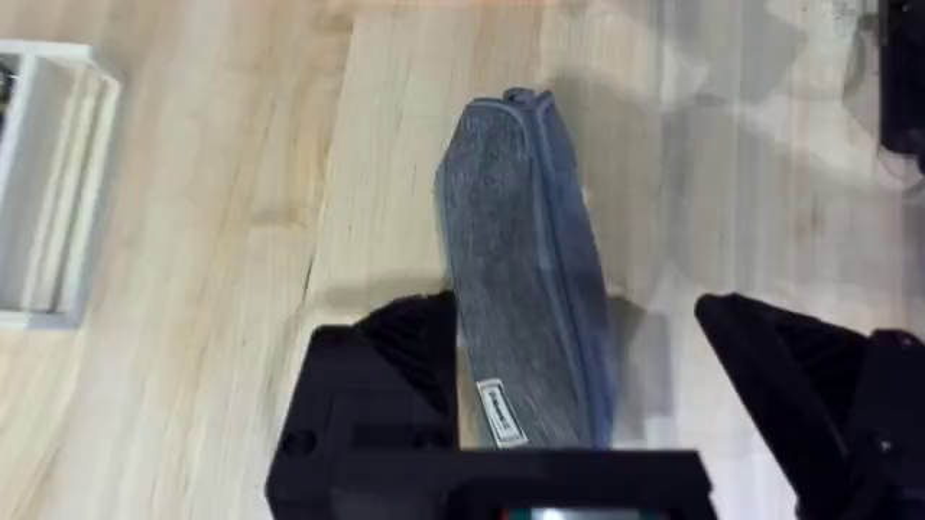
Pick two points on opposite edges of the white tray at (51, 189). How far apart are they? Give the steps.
Physical size ≈ 18.1 cm
Edges: (60, 44), (60, 324)
Apparent size = 324 − 44 = 280 px
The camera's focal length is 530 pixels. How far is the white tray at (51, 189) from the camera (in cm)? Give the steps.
Depth = focal length × physical size ÷ apparent size = 530 × 18.1 ÷ 280 = 34.3 cm
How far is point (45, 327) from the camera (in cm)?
32.1
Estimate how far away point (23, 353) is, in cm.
34.5
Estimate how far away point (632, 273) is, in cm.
35.0
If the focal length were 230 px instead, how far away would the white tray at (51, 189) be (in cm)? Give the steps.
Depth = focal length × physical size ÷ apparent size = 230 × 18.1 ÷ 280 = 14.9 cm
